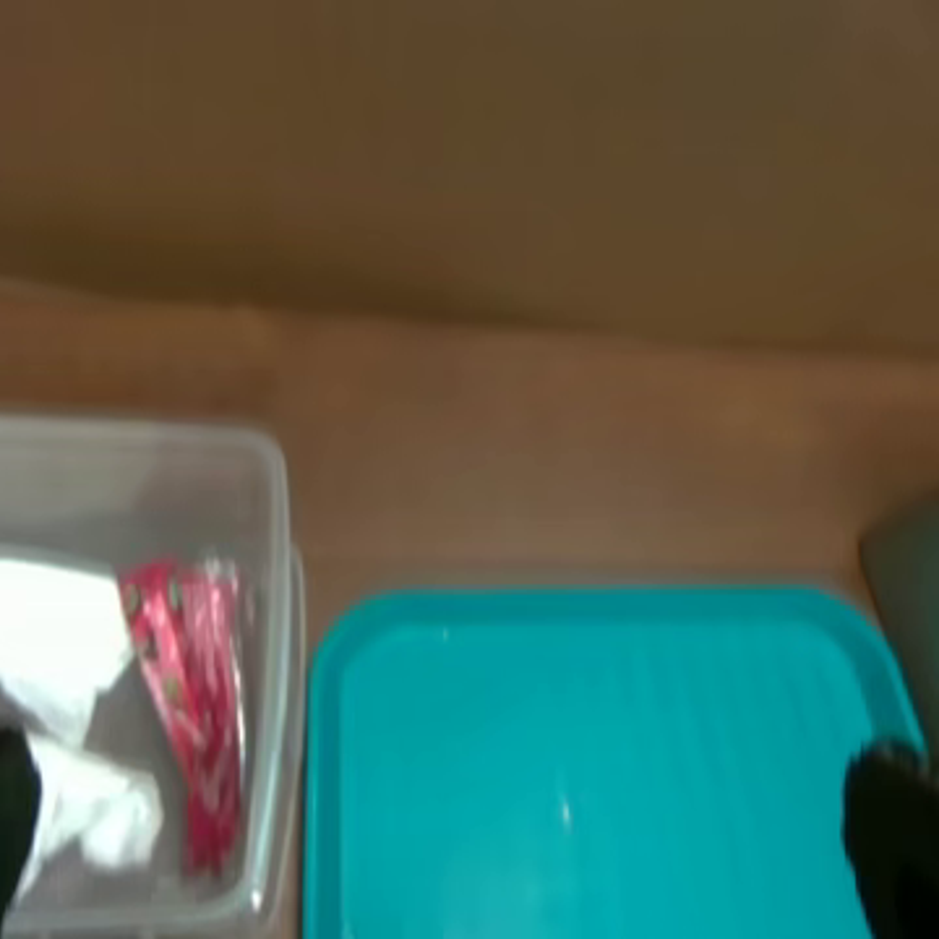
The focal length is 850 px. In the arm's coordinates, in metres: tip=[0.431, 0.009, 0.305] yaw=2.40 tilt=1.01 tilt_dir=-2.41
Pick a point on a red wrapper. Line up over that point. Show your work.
Red wrapper: at (178, 596)
Going straight down, the gripper lands at: (333, 923)
Offset right in the image ≈ -0.081 m
Offset up in the image ≈ 0.130 m
Image right, in the arm's axes = (cos(yaw), sin(yaw)) = (cos(2.40), sin(2.40)) = (-0.737, 0.675)
Image up, in the arm's axes = (-sin(yaw), cos(yaw)) = (-0.675, -0.737)
Move = offset right × image right + offset up × image up = -0.081 × (-0.737, 0.675) + 0.130 × (-0.675, -0.737) = (-0.028, -0.150) m
Goal = tip + move = (0.431, 0.009) + (-0.028, -0.150) = (0.403, -0.141) m
Length of the move = √((-0.028)² + (-0.150)²) = 0.153 m
Lined up before the move (within 0.02 m)? 0.153 ≥ 0.02, so no
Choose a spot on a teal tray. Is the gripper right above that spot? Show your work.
Teal tray: at (585, 744)
Going straight down, the gripper lands at: (333, 923)
Offset right in the image ≈ 0.115 m
Offset up in the image ≈ 0.078 m
Image right, in the arm's axes = (cos(yaw), sin(yaw)) = (cos(2.40), sin(2.40)) = (-0.737, 0.675)
Image up, in the arm's axes = (-sin(yaw), cos(yaw)) = (-0.675, -0.737)
Move = offset right × image right + offset up × image up = 0.115 × (-0.737, 0.675) + 0.078 × (-0.675, -0.737) = (-0.137, 0.020) m
Goal = tip + move = (0.431, 0.009) + (-0.137, 0.020) = (0.294, 0.029) m
Length of the move = √((-0.137)² + 0.020²) = 0.138 m
Lined up (within 0.02 m)? 0.138 ≥ 0.02, so no
